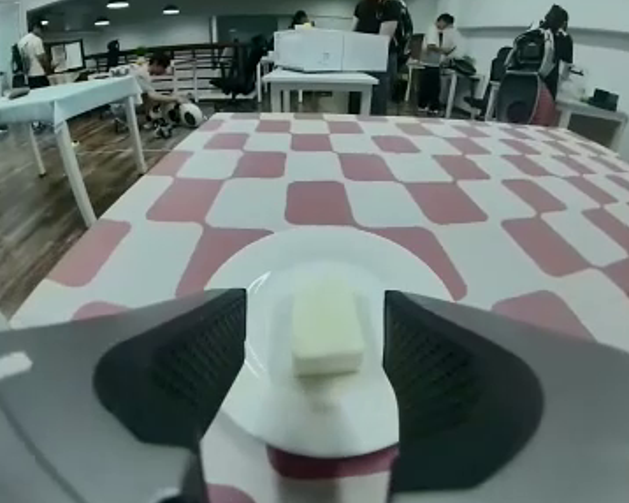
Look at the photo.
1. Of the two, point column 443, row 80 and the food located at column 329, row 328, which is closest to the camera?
food located at column 329, row 328
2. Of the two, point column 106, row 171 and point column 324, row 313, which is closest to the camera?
point column 324, row 313
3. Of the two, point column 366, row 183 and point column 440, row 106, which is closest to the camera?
point column 366, row 183
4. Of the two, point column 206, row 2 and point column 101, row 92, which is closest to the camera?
point column 101, row 92
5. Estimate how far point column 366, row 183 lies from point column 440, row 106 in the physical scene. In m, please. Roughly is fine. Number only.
4.5
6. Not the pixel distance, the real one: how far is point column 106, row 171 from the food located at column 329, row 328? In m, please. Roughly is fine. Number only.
2.5
